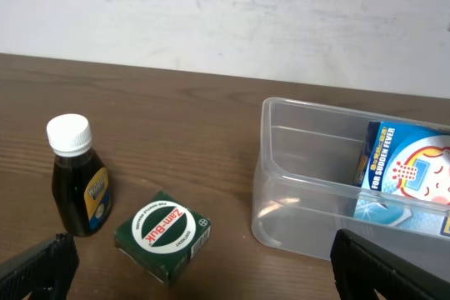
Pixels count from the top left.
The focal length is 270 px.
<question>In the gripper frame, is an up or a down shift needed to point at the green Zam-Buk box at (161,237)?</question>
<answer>down</answer>
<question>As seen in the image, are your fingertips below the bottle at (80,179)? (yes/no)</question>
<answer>Yes.</answer>
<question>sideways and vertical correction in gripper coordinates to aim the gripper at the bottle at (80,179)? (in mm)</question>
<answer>93 to the left and 43 down</answer>
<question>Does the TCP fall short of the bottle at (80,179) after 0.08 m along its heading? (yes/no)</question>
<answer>Yes.</answer>
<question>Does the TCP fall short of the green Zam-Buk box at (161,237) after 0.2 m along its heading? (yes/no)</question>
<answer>No.</answer>
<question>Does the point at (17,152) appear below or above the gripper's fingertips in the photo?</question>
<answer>Above.</answer>
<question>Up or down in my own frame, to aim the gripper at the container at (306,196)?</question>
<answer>down</answer>
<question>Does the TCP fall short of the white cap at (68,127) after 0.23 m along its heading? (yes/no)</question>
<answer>No.</answer>
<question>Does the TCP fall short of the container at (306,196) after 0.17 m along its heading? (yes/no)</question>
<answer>No.</answer>
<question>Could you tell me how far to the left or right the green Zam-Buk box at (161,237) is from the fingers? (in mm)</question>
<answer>31 to the left</answer>
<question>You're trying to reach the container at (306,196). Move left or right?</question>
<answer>right</answer>
